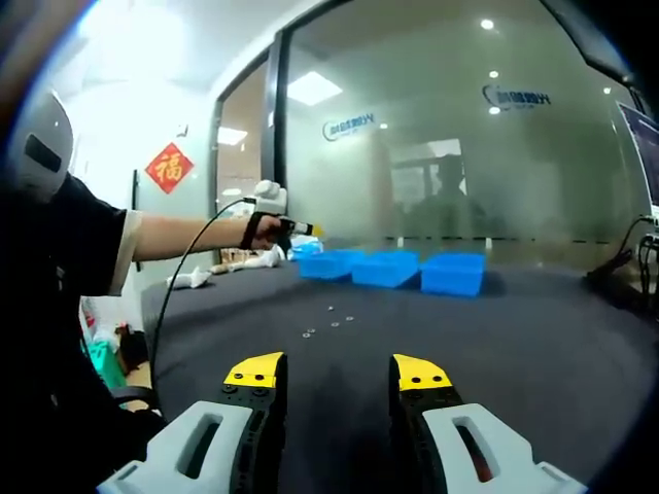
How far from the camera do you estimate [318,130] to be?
2.760 ft

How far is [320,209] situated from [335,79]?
24.08 inches

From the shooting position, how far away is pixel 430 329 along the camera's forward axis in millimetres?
240

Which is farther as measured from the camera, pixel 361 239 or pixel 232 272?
pixel 361 239

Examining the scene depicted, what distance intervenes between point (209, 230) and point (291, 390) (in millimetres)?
330

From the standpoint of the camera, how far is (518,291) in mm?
301

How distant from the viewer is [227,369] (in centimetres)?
17.5

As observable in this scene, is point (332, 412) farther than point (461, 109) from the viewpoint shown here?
No

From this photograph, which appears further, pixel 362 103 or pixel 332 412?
pixel 362 103

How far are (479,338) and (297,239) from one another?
76.3 cm

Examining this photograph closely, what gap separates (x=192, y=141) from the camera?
136.3cm

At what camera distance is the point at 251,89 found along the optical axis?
1.214m

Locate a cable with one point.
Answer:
(172, 283)

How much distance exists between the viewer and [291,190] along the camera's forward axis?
99.4cm

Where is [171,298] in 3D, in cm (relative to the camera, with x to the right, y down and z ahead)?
(-39.7, 10.7, 39.5)

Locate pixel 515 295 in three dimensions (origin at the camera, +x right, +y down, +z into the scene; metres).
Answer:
(0.311, 0.074, 0.288)

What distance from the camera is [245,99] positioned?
1.268m

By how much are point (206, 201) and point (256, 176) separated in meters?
0.660
